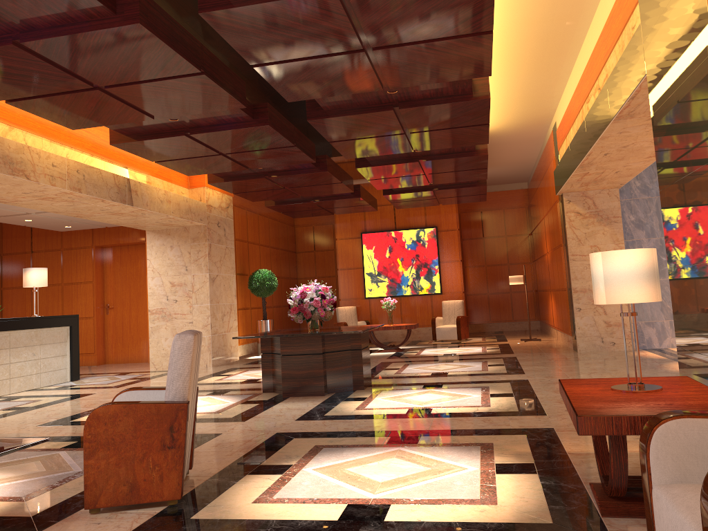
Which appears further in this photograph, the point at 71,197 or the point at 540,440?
the point at 71,197

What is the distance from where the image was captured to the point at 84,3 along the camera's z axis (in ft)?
14.7

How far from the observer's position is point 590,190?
10.5 meters

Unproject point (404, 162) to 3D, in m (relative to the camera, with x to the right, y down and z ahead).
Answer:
(0.83, -1.29, 10.03)

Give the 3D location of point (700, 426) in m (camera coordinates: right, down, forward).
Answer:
(1.26, 0.67, 2.22)

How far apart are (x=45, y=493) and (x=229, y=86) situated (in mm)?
4073

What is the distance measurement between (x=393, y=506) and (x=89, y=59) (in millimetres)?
4344

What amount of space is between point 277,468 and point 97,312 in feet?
36.2

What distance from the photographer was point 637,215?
10.5 metres

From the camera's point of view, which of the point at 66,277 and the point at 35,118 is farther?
the point at 66,277

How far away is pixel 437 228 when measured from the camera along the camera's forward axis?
51.3 ft

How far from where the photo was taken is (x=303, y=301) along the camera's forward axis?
7751mm

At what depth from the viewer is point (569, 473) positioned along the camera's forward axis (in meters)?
3.61

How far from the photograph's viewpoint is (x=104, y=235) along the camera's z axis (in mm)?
13843

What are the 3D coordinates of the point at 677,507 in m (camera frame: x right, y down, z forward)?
(1.06, 0.87, 2.00)

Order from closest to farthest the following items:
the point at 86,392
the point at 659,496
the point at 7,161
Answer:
1. the point at 659,496
2. the point at 7,161
3. the point at 86,392

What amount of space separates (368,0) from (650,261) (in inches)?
107

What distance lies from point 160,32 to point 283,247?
41.8 ft

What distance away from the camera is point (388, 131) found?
26.5 feet

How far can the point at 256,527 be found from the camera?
305cm

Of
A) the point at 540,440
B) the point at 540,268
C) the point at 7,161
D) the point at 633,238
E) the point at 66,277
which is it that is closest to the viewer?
the point at 540,440

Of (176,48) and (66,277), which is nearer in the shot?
(176,48)

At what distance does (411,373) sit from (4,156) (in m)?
5.93
